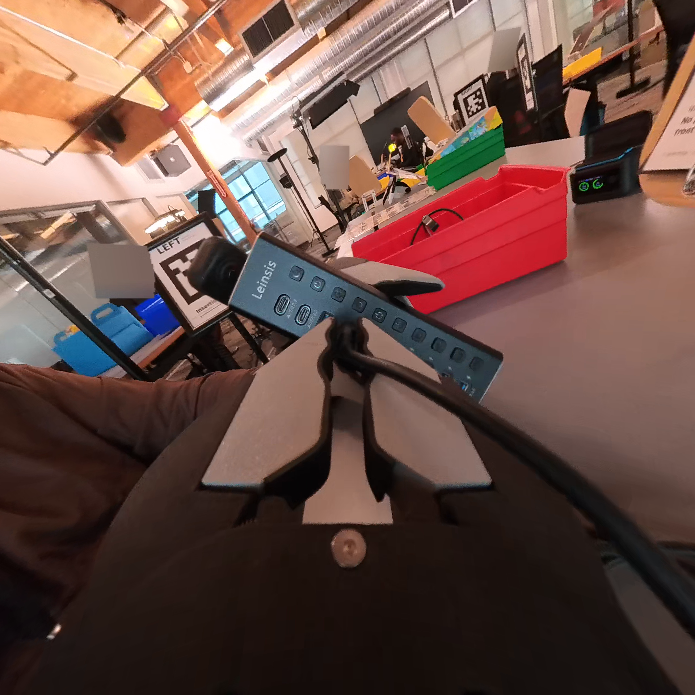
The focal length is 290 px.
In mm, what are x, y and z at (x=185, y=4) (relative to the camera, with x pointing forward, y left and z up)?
(2896, 1605, 3403)

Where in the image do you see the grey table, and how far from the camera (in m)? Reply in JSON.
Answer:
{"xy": [601, 338], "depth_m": 0.245}

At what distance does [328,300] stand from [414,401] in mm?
96

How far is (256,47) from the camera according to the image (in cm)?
337.2

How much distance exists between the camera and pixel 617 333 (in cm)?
24.1

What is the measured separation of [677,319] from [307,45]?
6.429 m

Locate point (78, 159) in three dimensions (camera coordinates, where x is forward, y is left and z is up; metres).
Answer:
(3.928, 3.630, 2.528)

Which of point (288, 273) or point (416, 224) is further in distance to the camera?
point (416, 224)

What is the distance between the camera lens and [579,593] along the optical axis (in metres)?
0.048

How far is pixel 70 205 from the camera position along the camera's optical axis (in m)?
3.650

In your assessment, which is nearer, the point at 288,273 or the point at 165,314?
the point at 288,273

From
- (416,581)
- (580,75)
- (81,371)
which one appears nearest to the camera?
(416,581)

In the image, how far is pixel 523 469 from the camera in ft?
0.220

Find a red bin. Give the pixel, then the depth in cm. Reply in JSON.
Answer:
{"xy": [489, 240], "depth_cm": 34.7}

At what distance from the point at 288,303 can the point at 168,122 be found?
221.89 inches

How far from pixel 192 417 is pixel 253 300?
30.3cm

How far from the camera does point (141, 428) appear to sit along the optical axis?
381mm

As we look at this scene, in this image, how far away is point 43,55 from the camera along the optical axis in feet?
8.687

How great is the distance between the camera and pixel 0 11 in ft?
7.798
